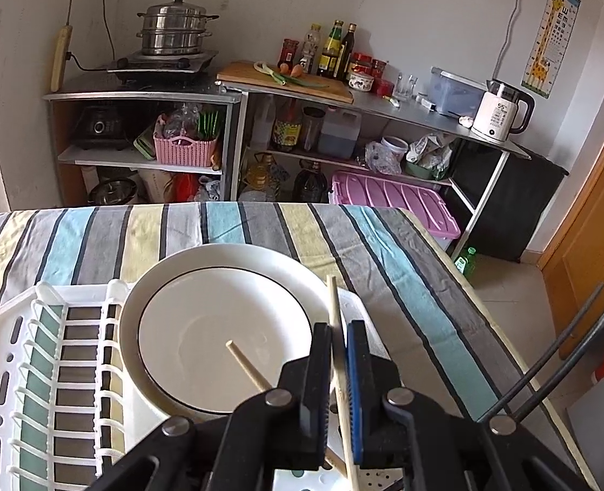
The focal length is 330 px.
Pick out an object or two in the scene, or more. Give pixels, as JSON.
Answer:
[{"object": "light wooden chopstick", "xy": [336, 328]}]

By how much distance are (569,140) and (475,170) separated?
758mm

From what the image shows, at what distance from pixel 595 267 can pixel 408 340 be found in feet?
5.16

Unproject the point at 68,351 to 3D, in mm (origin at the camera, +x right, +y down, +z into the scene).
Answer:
(-210, 92, 231)

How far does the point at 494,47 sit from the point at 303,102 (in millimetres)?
981

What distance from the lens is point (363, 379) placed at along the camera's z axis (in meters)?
0.08

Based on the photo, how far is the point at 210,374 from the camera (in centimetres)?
20.8

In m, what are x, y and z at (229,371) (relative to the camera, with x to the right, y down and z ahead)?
(-0.051, 0.087, 0.215)

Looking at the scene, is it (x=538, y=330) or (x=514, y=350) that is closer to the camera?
(x=514, y=350)

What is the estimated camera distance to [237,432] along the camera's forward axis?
66 mm

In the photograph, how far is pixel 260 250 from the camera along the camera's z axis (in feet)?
0.88

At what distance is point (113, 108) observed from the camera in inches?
40.06

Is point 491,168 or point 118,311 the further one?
point 491,168

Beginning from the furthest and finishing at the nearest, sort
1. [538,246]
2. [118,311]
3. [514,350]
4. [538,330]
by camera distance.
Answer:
[538,246] → [538,330] → [514,350] → [118,311]

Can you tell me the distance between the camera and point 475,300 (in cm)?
38.7

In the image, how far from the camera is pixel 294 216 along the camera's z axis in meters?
0.45

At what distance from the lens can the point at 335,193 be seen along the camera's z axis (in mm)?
1332

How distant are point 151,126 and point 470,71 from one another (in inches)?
56.07
